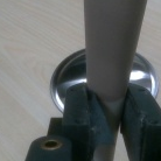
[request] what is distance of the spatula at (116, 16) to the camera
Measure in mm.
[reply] ~68mm.
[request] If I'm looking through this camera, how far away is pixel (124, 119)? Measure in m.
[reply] ~0.095m.
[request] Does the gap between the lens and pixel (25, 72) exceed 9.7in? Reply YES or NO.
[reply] YES.
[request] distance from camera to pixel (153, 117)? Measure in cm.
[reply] ~7.6cm.
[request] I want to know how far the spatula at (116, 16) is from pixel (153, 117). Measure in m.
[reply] ~0.032m.
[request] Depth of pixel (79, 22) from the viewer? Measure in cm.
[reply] ~44.1cm.
